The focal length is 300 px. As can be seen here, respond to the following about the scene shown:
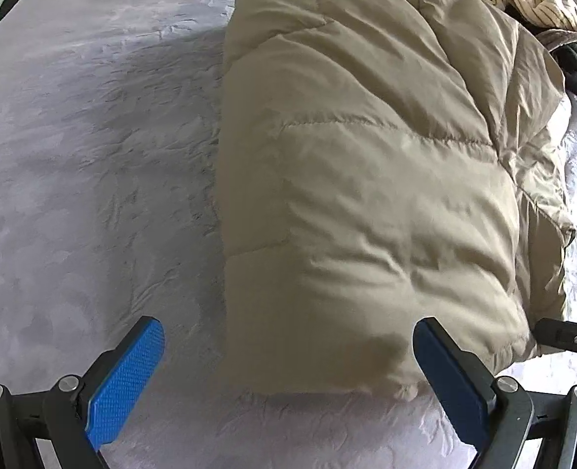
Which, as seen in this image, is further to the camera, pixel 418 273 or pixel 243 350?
pixel 243 350

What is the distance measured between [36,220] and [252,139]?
0.234 meters

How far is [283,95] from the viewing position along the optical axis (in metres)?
0.143

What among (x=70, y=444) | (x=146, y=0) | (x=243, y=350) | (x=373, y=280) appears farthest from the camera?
(x=146, y=0)

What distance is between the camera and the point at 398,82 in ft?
0.452

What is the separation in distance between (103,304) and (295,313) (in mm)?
163

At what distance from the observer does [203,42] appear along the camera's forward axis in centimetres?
29.8

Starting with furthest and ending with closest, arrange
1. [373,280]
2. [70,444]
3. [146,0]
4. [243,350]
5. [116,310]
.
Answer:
[146,0] → [116,310] → [243,350] → [373,280] → [70,444]

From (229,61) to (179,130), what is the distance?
0.319 feet

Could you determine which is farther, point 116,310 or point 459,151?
point 116,310

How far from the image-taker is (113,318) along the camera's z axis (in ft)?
0.651

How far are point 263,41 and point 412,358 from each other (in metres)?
0.189

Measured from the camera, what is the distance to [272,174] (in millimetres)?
140

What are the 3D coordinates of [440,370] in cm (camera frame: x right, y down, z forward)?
(5.1, 4.5, 8.6)

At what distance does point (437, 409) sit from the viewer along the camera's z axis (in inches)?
7.62

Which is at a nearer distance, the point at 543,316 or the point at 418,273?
the point at 418,273

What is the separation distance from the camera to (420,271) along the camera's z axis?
0.129 metres

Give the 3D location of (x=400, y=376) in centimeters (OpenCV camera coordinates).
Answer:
(5.0, 6.3, 11.8)

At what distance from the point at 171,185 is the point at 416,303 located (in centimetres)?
20.4

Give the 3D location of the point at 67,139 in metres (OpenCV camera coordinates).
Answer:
(-0.230, -0.098, 0.245)

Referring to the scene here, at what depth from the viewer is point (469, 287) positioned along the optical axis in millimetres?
134

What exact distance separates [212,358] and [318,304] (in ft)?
0.366

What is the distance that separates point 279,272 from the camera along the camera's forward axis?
0.135m
